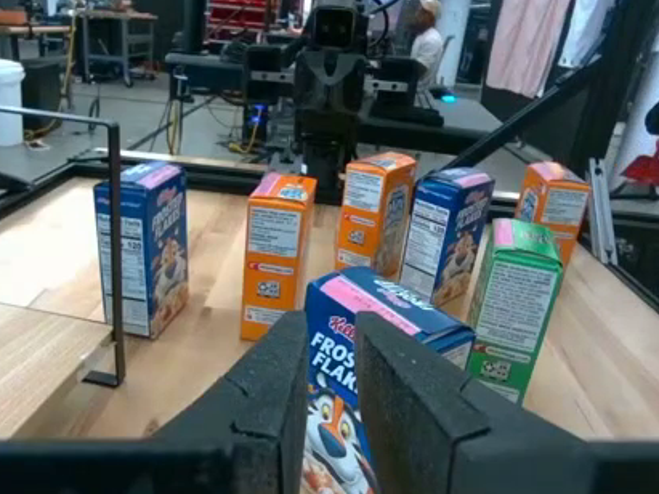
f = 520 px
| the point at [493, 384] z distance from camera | 356 millimetres |
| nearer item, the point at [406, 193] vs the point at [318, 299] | the point at [318, 299] |
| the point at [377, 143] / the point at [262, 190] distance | 808 millimetres |
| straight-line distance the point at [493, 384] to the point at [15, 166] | 3817 millimetres |
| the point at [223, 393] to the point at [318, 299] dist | 186 millimetres |
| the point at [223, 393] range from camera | 68 millimetres |
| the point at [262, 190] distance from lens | 381 millimetres |
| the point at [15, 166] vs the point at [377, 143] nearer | the point at [377, 143] |
